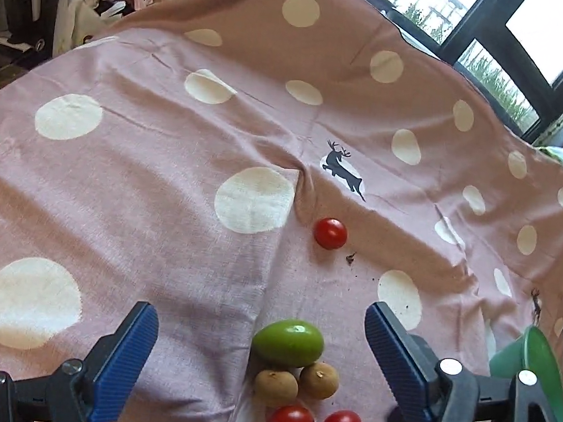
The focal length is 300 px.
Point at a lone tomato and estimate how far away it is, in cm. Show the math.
Pixel: (330, 233)
Edges: (312, 235), (347, 232)
Size in pixels = sqrt((347 - 312)**2 + (235 - 232)**2) = 35 px
True size ~ 3.3 cm
Depth = focal length * true size / size in pixels = 300 * 3.3 / 35 = 28.3 cm
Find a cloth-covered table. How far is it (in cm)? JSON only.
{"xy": [120, 181], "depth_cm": 20.9}
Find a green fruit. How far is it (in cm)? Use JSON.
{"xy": [289, 342], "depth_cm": 17.1}
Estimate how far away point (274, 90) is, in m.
0.41
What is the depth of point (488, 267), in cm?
41.7
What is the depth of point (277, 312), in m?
0.21
